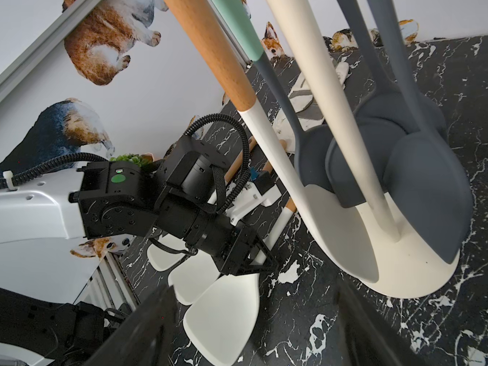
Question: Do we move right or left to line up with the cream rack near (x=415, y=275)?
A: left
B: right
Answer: B: right

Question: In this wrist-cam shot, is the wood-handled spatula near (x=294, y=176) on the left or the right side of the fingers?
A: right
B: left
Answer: A: right

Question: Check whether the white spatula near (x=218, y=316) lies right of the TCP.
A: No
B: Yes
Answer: A: No

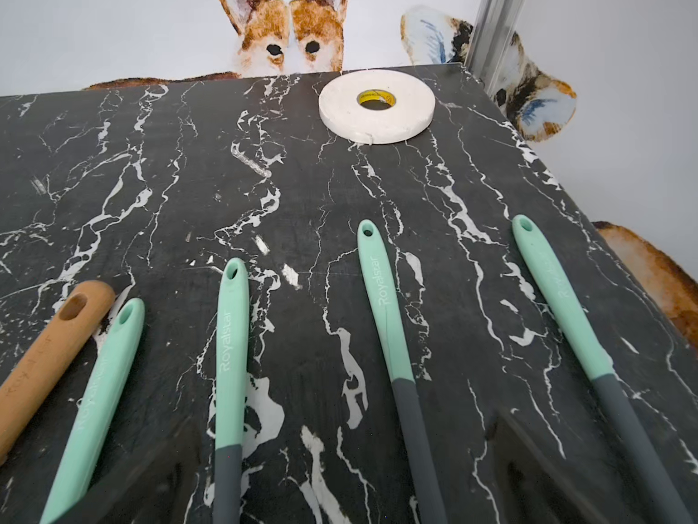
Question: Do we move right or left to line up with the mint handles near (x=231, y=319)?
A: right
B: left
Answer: B: left

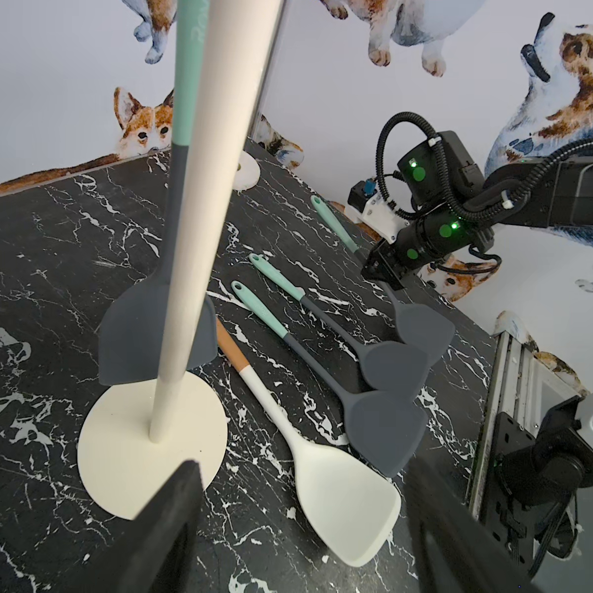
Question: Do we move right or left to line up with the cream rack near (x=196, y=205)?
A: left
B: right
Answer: A: left

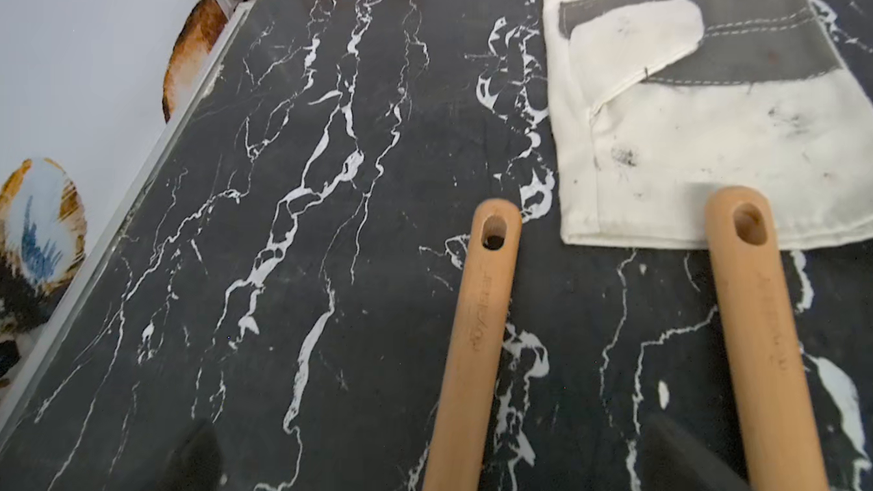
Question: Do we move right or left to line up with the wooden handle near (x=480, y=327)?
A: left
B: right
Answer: B: right

